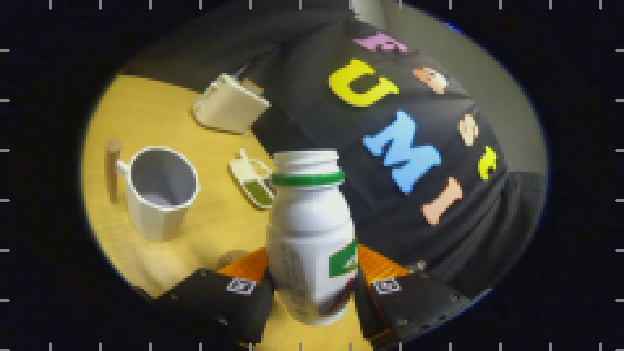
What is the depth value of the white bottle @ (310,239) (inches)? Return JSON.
{"estimate_in": 2.8}
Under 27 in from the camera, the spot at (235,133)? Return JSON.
{"estimate": true}
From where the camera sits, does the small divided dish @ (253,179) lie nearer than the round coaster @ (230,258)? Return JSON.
{"estimate": false}
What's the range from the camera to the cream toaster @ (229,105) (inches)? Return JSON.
{"estimate_in": 13.3}
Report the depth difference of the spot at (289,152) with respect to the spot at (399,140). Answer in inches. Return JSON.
{"estimate_in": -20.3}
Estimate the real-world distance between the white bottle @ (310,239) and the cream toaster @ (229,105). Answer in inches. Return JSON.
{"estimate_in": 17.4}
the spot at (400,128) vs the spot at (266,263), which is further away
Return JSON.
{"estimate": "spot at (400,128)"}
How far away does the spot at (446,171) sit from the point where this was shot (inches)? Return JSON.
{"estimate_in": 22.0}
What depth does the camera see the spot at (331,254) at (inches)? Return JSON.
{"estimate_in": 2.9}
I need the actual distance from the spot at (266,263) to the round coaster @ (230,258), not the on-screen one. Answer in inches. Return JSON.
{"estimate_in": 4.4}
